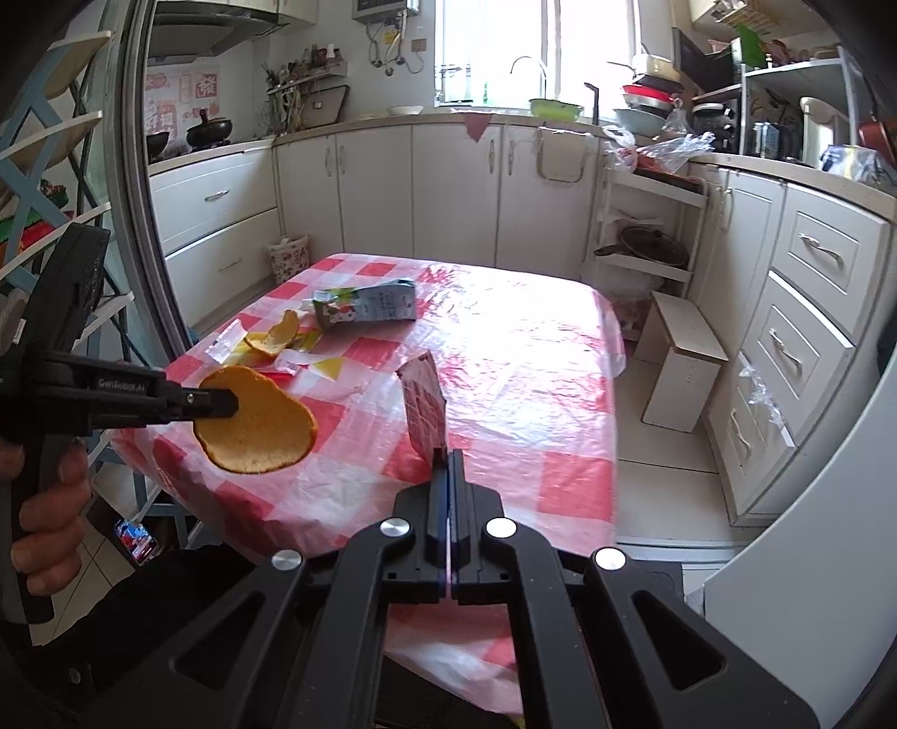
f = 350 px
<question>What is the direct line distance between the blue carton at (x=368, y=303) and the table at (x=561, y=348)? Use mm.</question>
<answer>About 230 mm.</answer>
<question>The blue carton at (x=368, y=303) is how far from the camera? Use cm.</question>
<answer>About 39.2 cm.</answer>
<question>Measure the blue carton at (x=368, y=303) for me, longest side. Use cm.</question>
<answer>I'd say 12.3 cm.</answer>
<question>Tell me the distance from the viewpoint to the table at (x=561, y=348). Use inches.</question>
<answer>About 14.8 in.</answer>
